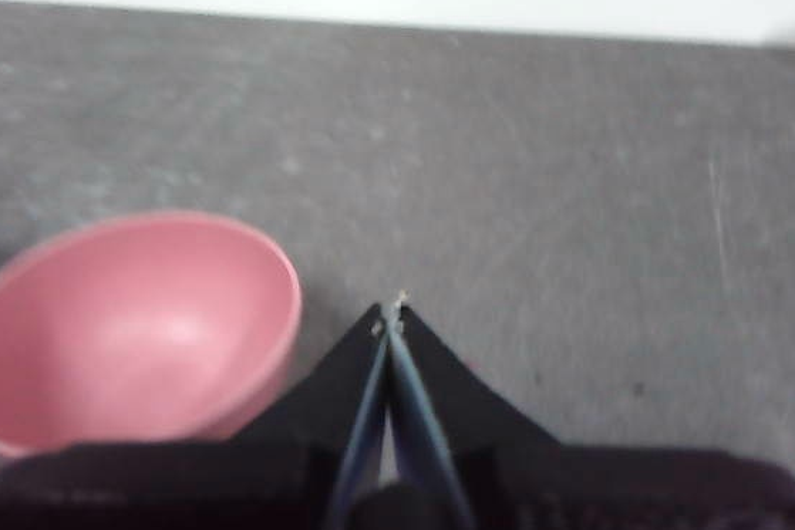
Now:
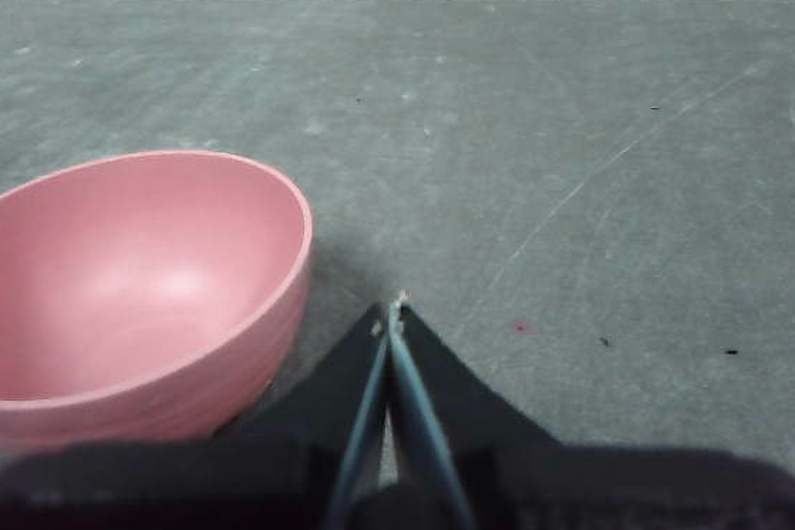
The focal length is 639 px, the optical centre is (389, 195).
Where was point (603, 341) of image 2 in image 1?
[536, 379]
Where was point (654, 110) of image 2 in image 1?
[594, 157]
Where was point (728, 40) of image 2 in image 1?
[664, 86]
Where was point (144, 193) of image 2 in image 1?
[148, 246]
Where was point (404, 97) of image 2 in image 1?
[373, 135]
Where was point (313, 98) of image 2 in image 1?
[289, 133]
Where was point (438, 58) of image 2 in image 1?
[405, 94]
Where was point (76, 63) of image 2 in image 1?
[60, 85]
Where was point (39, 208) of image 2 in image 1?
[58, 262]
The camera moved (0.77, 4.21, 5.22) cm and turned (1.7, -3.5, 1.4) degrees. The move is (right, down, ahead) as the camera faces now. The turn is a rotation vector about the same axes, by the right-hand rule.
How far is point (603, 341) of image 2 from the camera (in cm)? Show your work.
Same point in image 1: (536, 379)
Lens distortion: small
With the camera's turn undone = (536, 379) rotated by (-1.7, 3.5, -1.4) degrees = (584, 399)
Disparity in y = 399 - 341 = 58 px
Pixels from centre = 399 - 195 = 204 px
Depth = (focal length * move down - pixels from centre * move ahead) / disparity = (639 * 4.21 - 204 * 5.22) / 58 = (2690.19 - 1064.88) / 58 = 1625.31 / 58 = 28.0 cm
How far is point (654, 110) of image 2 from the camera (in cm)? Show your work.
Same point in image 1: (594, 157)
Lens distortion: small
With the camera's turn undone = (594, 157) rotated by (-1.7, 3.5, -1.4) degrees = (637, 170)
Disparity in y = 170 - 110 = 60 px
Pixels from centre = 170 - 195 = -25 px
Depth = (focal length * move down - pixels from centre * move ahead) / disparity = (639 * 4.21 - (-25) * 5.22) / 60 = (2690.19 - (-130.5)) / 60 = 2820.69 / 60 = 47.0 cm
